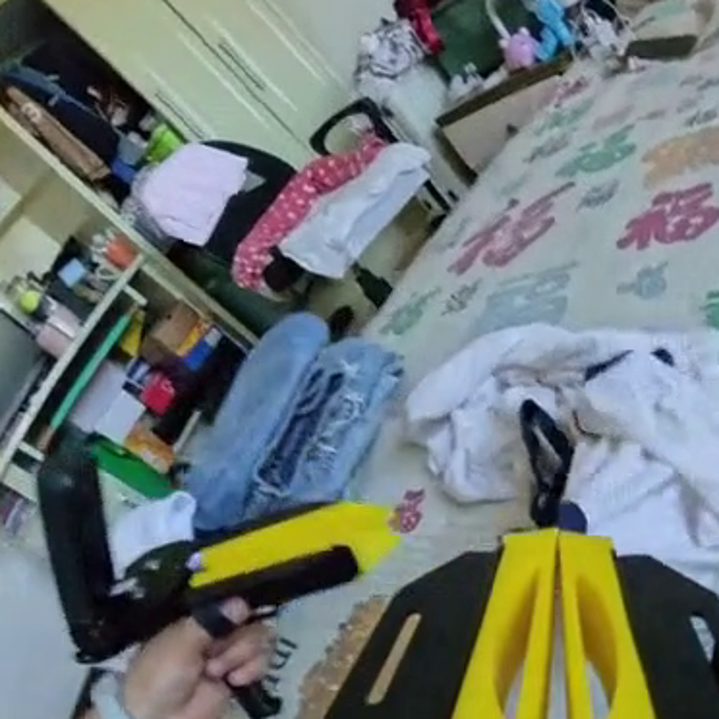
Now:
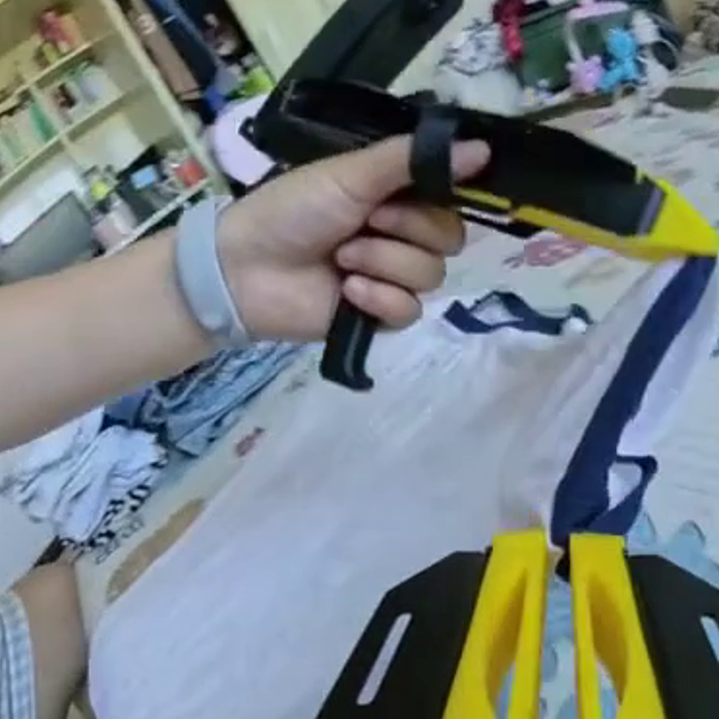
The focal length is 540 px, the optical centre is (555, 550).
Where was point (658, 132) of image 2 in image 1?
[652, 87]
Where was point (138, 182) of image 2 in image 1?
[67, 280]
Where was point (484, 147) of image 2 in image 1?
moved
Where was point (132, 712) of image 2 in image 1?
out of view
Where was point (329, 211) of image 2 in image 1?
moved
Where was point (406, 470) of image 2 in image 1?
out of view
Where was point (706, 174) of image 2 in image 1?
out of view
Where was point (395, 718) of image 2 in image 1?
on the gripper
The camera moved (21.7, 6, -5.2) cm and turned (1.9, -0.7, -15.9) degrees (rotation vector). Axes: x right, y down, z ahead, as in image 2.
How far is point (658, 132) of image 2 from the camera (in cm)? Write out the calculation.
In image 1: (652, 87)
Lens distortion: too large to triangulate
Depth by eye ≈ 84.2 cm
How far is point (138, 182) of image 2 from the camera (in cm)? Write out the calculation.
In image 1: (67, 280)
Lens distortion: too large to triangulate
Depth by eye ≈ 150.8 cm
